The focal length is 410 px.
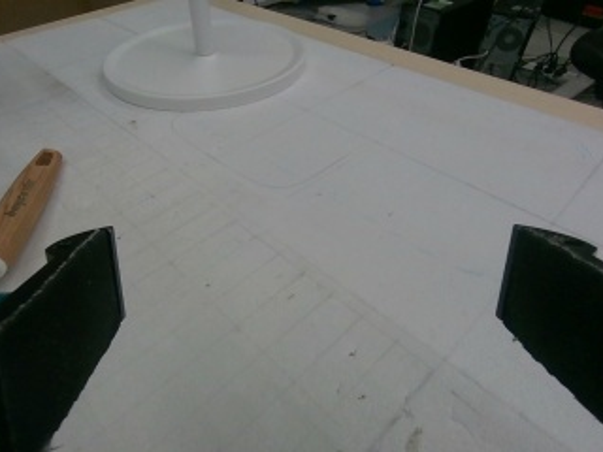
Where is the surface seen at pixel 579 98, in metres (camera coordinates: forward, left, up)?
(1.560, -0.996, 0.459)

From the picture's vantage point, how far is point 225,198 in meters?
0.265

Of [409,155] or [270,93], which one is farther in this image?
[270,93]

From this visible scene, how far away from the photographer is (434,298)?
0.211 metres

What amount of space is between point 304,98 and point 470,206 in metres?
0.177

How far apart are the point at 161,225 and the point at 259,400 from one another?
12.6 cm

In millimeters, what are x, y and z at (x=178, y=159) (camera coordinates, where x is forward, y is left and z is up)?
(297, 92, 50)

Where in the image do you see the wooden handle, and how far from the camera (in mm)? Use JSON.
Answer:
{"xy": [16, 213], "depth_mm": 221}

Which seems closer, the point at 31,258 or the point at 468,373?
the point at 468,373

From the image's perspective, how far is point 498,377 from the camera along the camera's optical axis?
0.182m

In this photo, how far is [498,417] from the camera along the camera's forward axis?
170mm

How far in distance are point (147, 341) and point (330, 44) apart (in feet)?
1.289

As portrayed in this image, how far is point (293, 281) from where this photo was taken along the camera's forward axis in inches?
8.52

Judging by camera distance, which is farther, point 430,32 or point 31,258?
point 430,32

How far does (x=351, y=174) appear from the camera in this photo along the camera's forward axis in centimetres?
28.6

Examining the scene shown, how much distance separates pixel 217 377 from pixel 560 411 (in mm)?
140

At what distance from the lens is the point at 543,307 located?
0.269 ft

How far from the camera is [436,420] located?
16.8 centimetres
